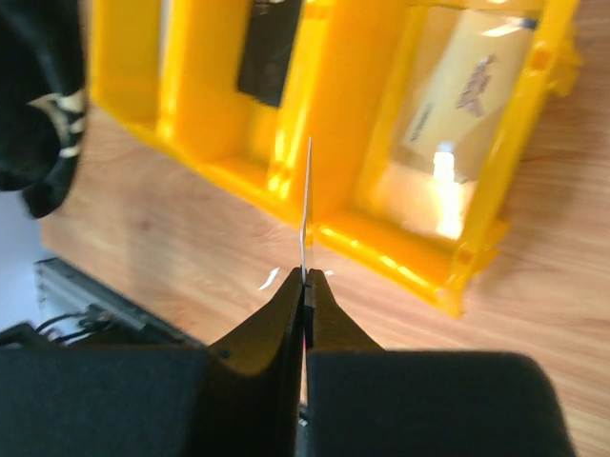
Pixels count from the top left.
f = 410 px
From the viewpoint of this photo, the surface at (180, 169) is 444 millimeters away.
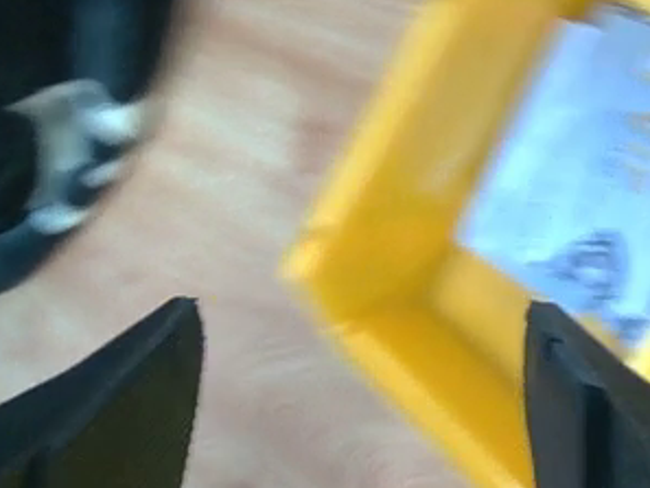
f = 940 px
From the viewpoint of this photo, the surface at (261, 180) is 432 millimeters away.
